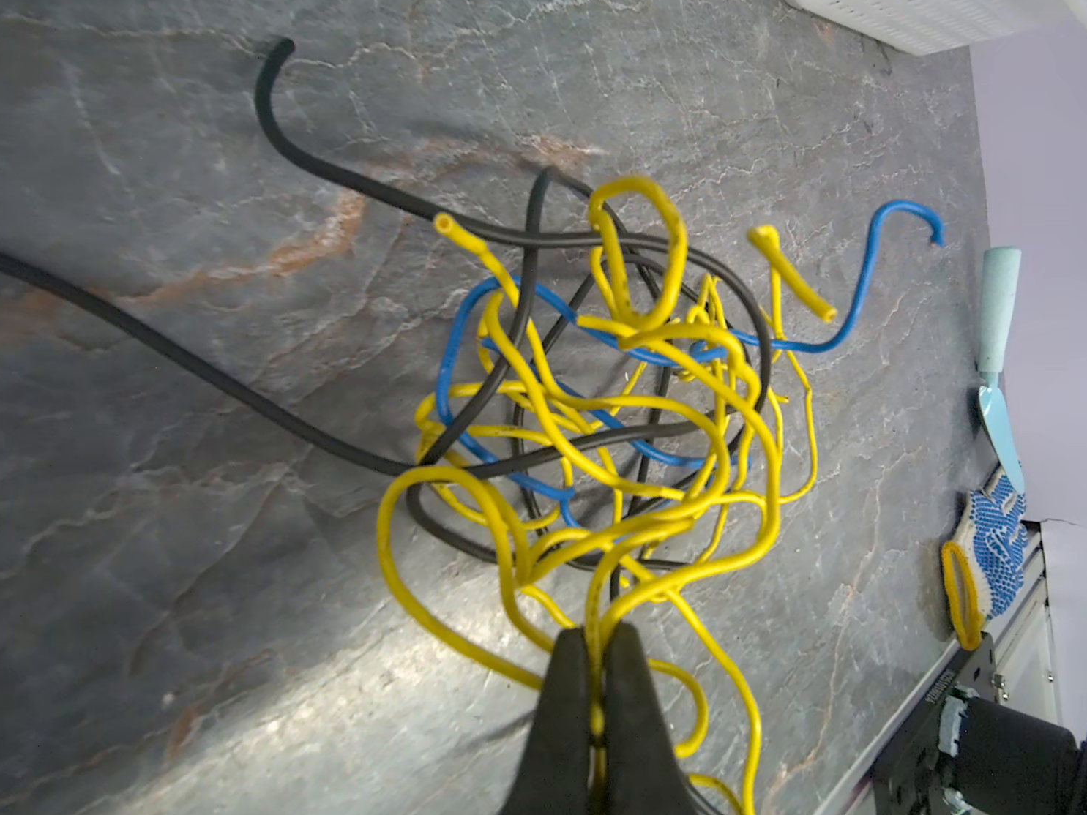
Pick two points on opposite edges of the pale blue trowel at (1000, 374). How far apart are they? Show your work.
True size ≈ 17.7 cm
Endpoints: (998, 247), (1002, 467)
Size in pixels = √((1002 − 998)² + (467 − 247)²) = 220 px
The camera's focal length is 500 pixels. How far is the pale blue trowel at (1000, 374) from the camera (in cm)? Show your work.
Depth = focal length × true size / size in pixels = 500 × 17.7 / 220 = 40.2 cm
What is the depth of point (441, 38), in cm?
15.3
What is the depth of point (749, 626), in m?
0.226
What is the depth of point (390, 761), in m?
0.132
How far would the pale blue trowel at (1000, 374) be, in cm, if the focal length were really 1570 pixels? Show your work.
Depth = focal length × true size / size in pixels = 1570 × 17.7 / 220 = 126.3 cm
